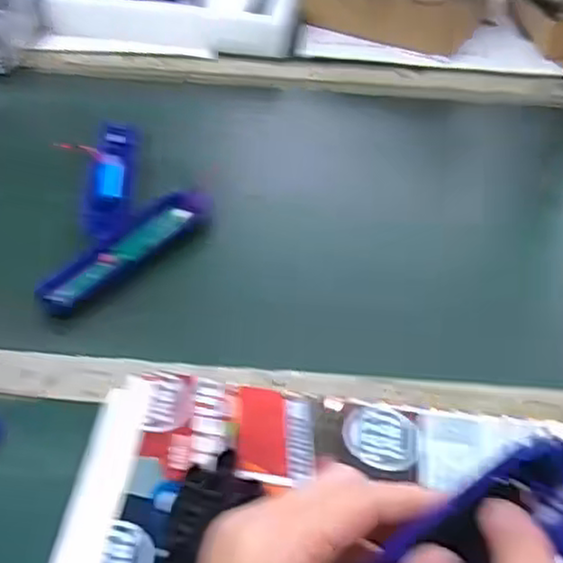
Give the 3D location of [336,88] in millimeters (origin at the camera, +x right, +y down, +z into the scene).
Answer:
(66, -232, 825)

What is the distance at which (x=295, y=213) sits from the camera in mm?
927

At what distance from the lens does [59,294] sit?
0.521 m

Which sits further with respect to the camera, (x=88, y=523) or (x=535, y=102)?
(x=535, y=102)

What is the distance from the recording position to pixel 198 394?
0.454 m

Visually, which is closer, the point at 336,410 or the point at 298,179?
the point at 336,410

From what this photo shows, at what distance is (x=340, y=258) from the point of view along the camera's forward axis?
97.7 centimetres

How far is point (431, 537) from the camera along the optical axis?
25.9 cm

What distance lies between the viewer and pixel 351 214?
960 mm

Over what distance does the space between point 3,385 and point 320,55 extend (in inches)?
20.77

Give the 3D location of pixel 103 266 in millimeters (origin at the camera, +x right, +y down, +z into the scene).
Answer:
(-140, -12, 548)

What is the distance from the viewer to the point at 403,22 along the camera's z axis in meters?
0.807

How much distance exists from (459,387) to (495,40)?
51.3cm

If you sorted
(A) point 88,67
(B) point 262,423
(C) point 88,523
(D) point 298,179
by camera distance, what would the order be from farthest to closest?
(D) point 298,179
(A) point 88,67
(B) point 262,423
(C) point 88,523

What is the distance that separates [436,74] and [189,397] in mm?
548

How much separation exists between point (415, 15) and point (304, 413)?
547mm

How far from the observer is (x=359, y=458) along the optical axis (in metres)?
0.435

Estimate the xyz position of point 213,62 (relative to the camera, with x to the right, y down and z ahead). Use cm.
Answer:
(-8.0, -25.7, 80.2)

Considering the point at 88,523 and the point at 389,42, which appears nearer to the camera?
the point at 88,523

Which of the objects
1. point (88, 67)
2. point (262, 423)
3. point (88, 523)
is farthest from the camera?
point (88, 67)

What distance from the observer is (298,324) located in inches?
38.57

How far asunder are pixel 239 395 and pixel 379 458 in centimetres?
9.7

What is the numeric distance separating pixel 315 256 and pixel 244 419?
1.764 feet
